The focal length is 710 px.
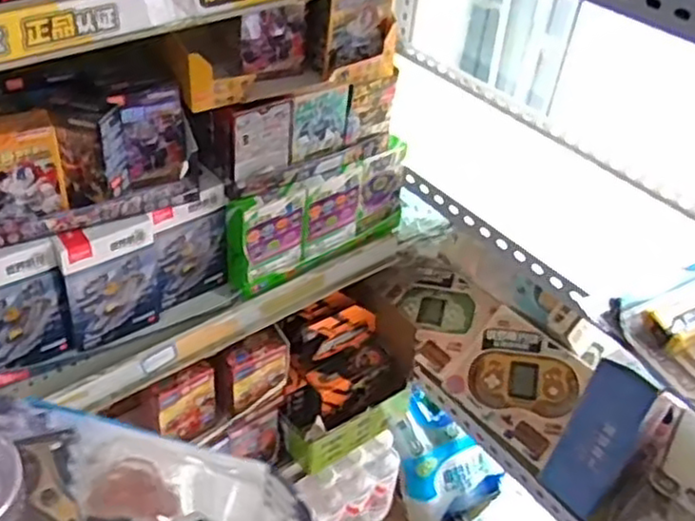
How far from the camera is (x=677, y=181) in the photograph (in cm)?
104.2

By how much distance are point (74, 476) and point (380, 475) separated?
91.0 cm

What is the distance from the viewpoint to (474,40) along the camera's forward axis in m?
1.260

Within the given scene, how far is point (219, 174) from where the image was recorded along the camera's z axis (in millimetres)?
738

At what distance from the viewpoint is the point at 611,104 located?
1109 mm

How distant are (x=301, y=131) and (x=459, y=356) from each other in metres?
0.440

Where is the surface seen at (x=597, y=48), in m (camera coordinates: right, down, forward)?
(0.385, -0.329, 1.100)

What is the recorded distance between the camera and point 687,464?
30.37 inches

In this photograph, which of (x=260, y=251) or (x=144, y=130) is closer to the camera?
(x=144, y=130)

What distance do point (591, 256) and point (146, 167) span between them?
26.36 inches

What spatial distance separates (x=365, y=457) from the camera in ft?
3.938

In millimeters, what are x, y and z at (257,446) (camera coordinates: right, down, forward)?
(-116, 234, 909)

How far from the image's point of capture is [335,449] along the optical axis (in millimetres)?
929

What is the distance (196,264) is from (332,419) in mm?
318

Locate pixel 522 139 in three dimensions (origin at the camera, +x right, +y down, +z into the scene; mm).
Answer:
(260, -182, 1067)

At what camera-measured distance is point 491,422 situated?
0.977 metres

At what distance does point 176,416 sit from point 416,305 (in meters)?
0.431

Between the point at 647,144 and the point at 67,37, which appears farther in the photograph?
the point at 647,144

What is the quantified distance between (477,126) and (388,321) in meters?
0.361

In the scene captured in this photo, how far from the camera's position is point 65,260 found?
2.106 feet

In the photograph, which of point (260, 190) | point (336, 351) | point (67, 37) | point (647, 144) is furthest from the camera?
point (647, 144)

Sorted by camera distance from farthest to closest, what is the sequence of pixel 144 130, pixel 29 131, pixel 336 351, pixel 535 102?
pixel 535 102 > pixel 336 351 > pixel 144 130 > pixel 29 131

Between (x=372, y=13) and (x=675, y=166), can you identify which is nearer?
(x=372, y=13)
